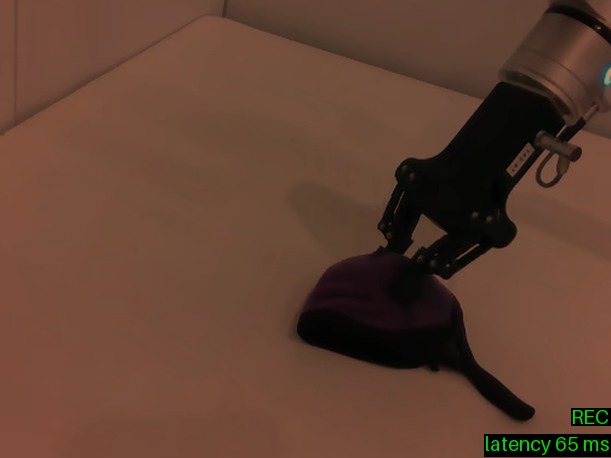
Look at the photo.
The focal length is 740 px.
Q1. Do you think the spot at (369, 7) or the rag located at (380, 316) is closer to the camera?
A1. the rag located at (380, 316)

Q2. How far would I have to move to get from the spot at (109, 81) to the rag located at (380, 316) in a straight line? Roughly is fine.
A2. around 14 inches

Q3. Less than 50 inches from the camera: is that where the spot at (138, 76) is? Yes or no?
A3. yes

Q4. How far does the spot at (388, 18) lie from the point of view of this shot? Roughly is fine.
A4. around 32 inches

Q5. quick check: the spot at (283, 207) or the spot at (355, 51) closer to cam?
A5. the spot at (283, 207)

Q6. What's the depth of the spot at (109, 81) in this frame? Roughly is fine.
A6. around 25 inches

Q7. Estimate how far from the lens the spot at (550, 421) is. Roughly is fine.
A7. around 17 inches

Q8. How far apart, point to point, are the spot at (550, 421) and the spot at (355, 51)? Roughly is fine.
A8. around 20 inches

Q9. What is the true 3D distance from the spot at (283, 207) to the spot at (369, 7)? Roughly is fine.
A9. around 14 inches

